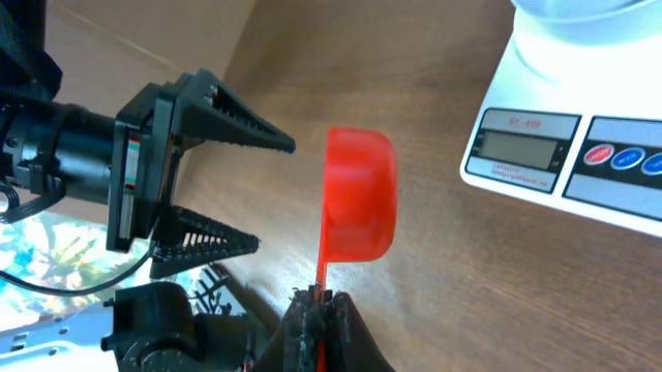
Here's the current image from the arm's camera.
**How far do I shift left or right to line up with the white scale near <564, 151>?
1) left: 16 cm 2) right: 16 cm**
2)

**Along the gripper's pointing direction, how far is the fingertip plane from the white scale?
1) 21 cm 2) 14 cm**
2)

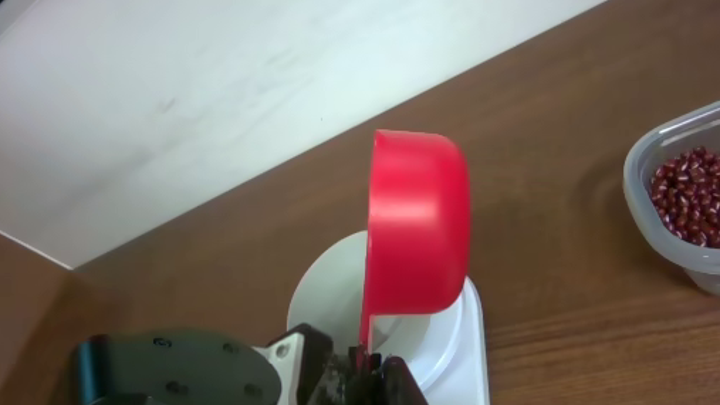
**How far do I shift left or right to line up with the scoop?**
Right: 1 cm

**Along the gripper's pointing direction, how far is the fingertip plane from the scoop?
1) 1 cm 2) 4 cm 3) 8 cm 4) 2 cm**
4)

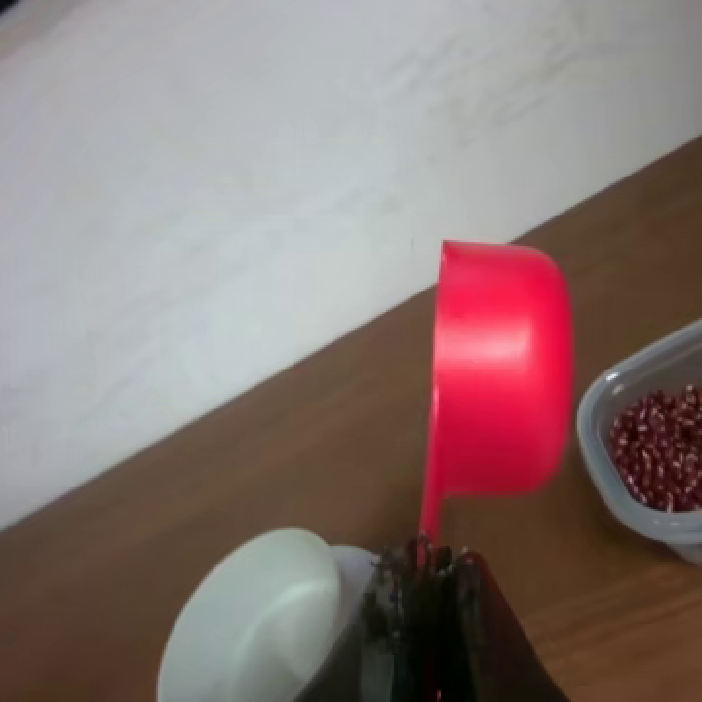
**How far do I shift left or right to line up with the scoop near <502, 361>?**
Right: 1 cm

